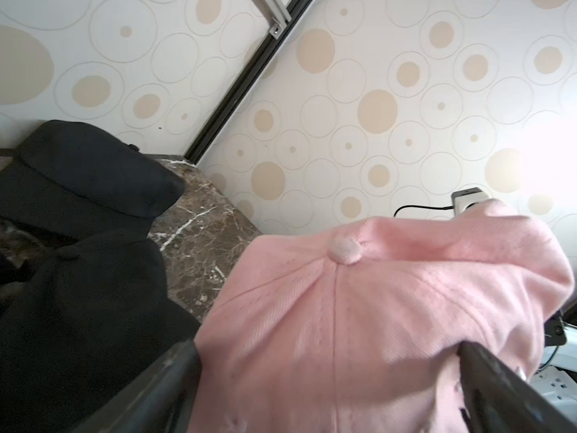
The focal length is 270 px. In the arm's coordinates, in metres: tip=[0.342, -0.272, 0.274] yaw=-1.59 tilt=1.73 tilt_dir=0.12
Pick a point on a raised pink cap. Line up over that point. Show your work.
Raised pink cap: at (383, 316)
Where the gripper would land: (327, 353)
Offset right in the picture ≈ 0.004 m
Offset up in the picture ≈ -0.002 m
Picture right, in the arm's axes = (cos(yaw), sin(yaw)) = (cos(-1.59), sin(-1.59)) = (-0.019, -1.000)
Picture up, in the arm's axes = (-sin(yaw), cos(yaw)) = (1.000, -0.019)
Move = offset right × picture right + offset up × picture up = 0.004 × (-0.019, -1.000) + (-0.002) × (1.000, -0.019) = (-0.002, -0.004) m
New position = tip + move = (0.342, -0.272) + (-0.002, -0.004) = (0.340, -0.276) m
Distance to move = √((-0.002)² + (-0.004)²) = 0.004 m
Already lined up (within 0.02 m)? 0.004 < 0.02, so yes
